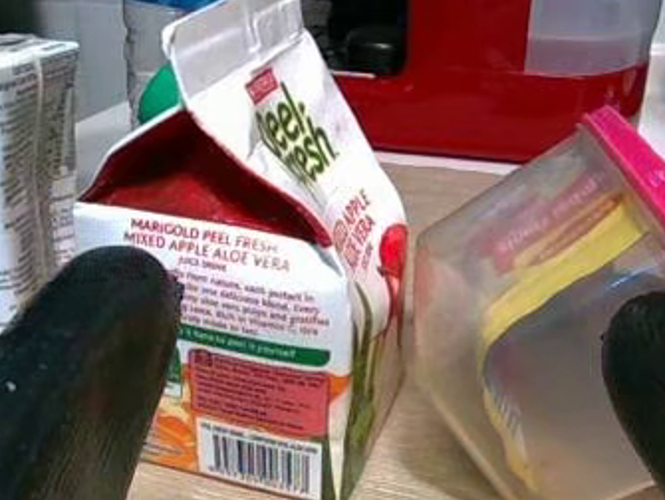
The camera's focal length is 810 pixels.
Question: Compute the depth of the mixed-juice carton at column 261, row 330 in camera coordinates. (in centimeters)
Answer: 17.2 cm

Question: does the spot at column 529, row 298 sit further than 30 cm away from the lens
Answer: no

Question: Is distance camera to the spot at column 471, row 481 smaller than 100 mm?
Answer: no

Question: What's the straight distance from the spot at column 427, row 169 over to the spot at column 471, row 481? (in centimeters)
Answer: 25.4 cm

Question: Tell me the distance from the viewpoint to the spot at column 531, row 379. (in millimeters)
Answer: 168 mm

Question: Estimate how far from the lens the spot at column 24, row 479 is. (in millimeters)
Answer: 61 mm

